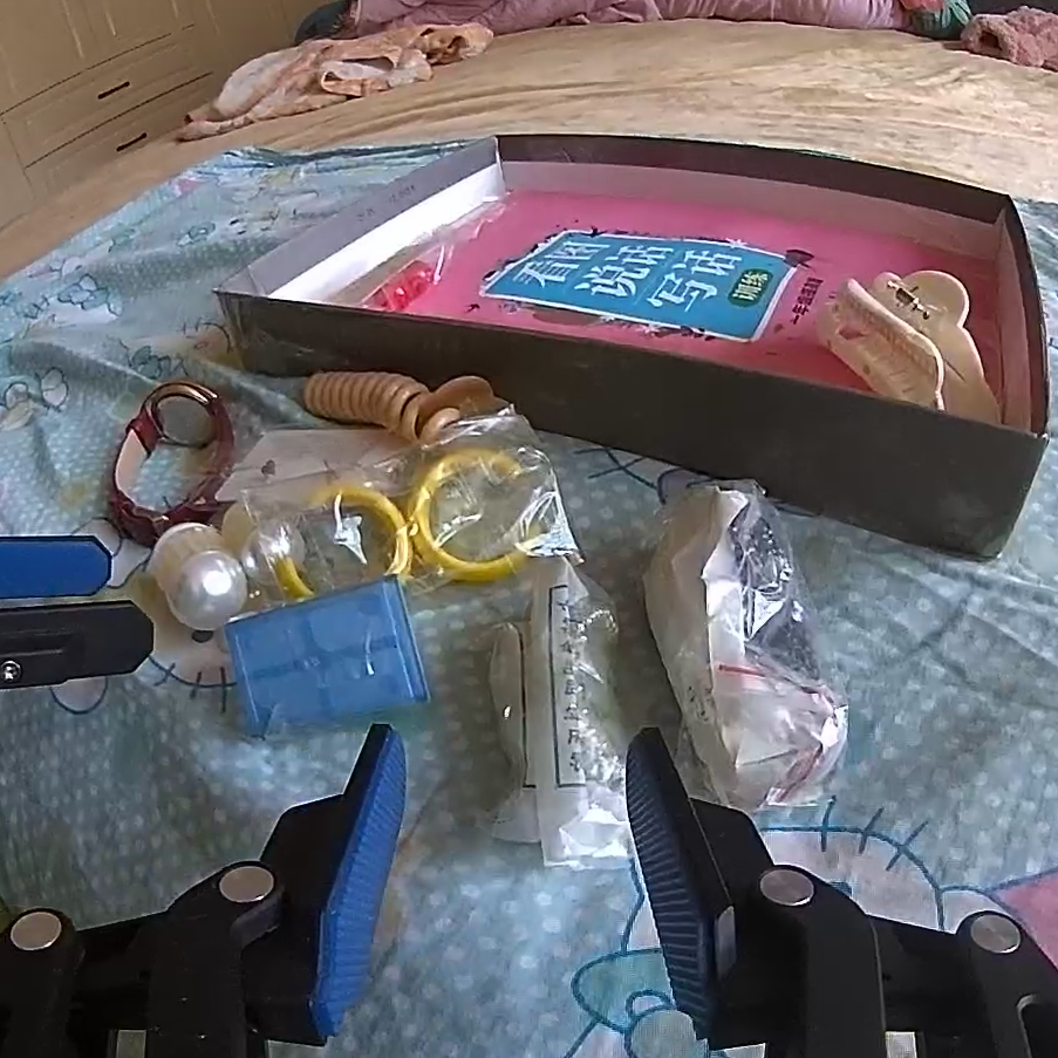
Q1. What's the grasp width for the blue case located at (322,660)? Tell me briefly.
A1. The blue case located at (322,660): about 29 millimetres.

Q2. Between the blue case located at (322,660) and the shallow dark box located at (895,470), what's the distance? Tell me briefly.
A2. About 148 millimetres apart.

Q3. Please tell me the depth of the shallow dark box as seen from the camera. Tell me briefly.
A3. Maybe 165 millimetres.

